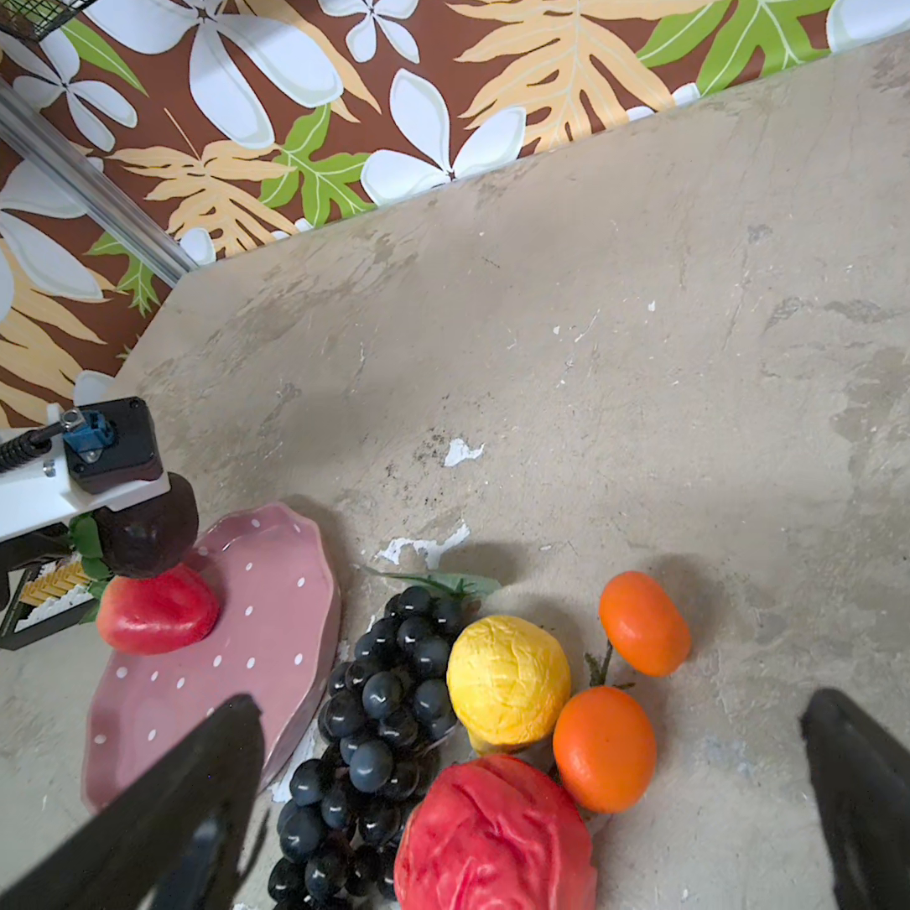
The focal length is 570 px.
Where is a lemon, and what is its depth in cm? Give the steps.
Position in the image: (509, 681)
Edges: (450, 695), (568, 666)
Size in pixels = √((568 − 450)² + (695 − 666)²) = 122 px
Real size ≈ 5.4 cm
Distance = focal length × real size / size in pixels = 570 × 5.4 / 122 = 25.2 cm
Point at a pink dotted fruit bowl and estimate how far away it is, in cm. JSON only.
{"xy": [269, 646], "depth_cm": 36.0}
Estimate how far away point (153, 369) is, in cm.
68.3
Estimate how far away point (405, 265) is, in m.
0.561
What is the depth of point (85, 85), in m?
0.645
